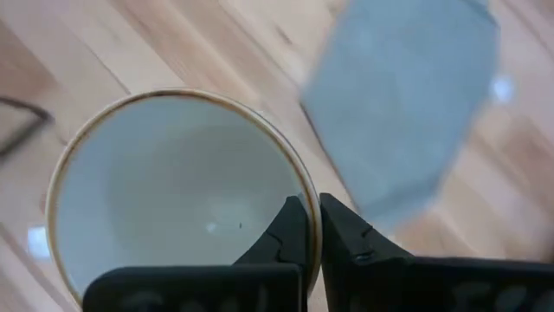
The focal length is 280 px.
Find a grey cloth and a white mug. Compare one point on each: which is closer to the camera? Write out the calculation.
Grey cloth: at (396, 90), depth ≈ 26.4 cm
White mug: at (179, 172), depth ≈ 11.8 cm
Comparison: 11.8 < 26.4
Answer: white mug
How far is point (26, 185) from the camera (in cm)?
26.6
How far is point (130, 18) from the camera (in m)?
0.280
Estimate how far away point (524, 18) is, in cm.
28.0
